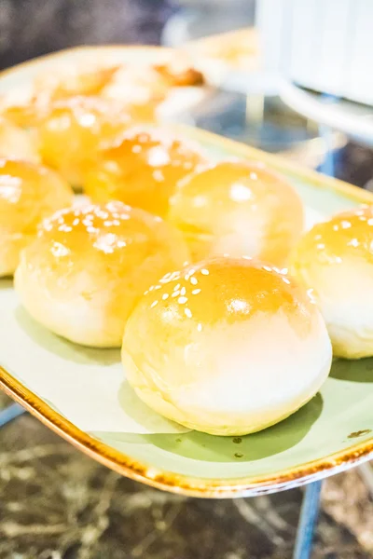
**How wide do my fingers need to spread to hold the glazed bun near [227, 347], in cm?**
My estimate is 7.3 cm.

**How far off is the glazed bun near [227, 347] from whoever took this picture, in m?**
0.314 m.

